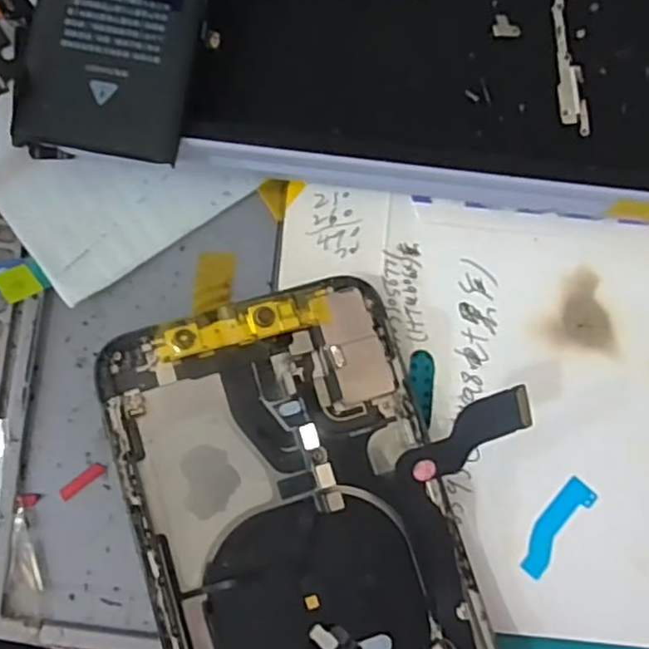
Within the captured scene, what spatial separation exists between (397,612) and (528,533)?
0.132ft

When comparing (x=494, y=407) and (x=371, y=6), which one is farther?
(x=371, y=6)

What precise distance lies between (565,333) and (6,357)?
0.496ft

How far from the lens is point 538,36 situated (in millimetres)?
188

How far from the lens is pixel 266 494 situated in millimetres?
163

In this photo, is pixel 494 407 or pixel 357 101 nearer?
pixel 494 407

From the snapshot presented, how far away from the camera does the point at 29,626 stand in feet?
0.523

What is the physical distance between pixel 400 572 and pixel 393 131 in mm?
115

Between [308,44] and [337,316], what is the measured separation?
0.074 metres

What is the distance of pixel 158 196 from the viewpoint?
0.175 metres

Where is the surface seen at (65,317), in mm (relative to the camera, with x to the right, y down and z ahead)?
(-71, -2, 168)

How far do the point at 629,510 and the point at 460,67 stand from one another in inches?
4.95

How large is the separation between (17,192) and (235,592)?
11.9cm

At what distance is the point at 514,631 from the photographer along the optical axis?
171 mm

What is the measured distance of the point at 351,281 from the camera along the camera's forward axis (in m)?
0.173

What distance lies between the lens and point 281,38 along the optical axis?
0.574 feet

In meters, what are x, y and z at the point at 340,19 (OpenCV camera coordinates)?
(0.003, -0.083, 0.181)

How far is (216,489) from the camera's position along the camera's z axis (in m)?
0.161

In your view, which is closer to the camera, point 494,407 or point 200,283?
point 494,407

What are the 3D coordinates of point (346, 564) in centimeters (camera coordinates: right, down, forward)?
(0.5, 6.1, 16.4)

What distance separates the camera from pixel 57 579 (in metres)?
0.163
